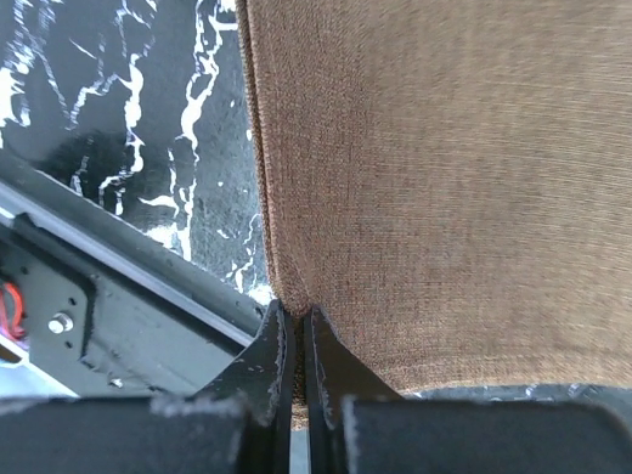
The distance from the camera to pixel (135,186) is 0.25 m.
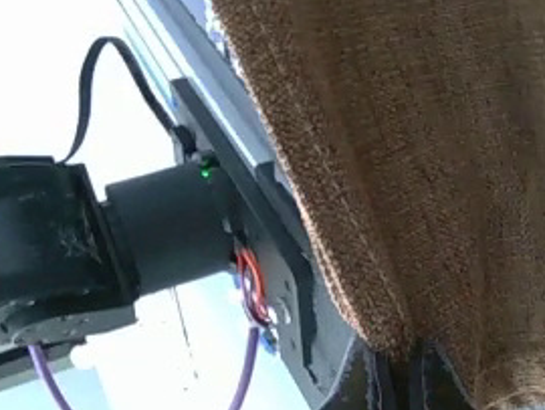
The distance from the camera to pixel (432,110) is 0.14 m.
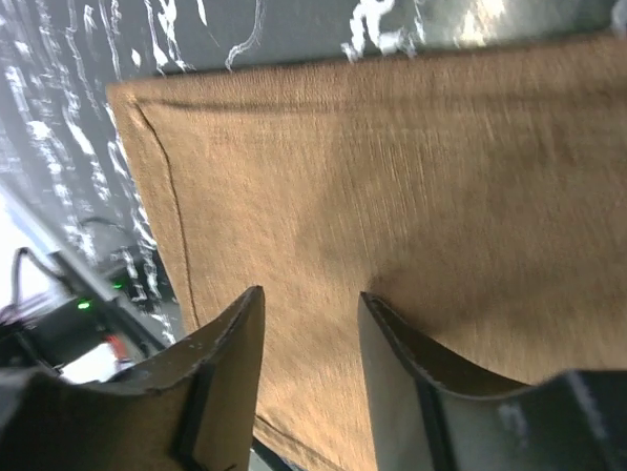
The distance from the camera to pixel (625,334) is 0.10 m.
